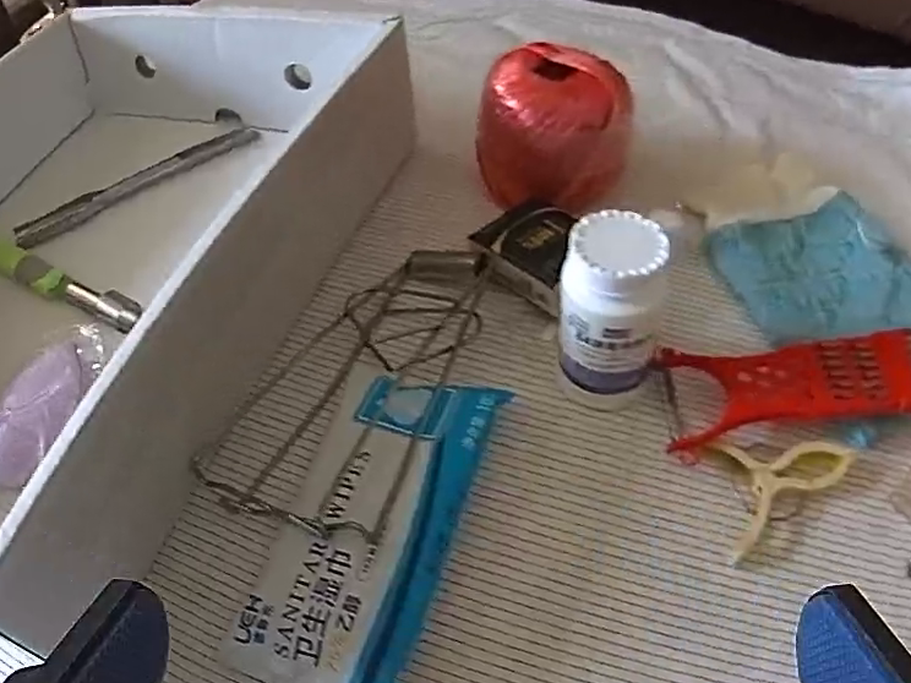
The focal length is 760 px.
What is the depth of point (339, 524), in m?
0.31
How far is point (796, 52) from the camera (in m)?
0.97
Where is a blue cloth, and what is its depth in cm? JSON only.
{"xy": [841, 282], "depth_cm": 41.5}
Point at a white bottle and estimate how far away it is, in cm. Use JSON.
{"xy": [609, 306], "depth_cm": 32.2}
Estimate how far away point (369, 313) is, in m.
0.42
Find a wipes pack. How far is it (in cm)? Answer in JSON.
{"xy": [364, 551], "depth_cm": 30.9}
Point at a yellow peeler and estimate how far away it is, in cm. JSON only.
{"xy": [765, 479], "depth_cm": 33.7}
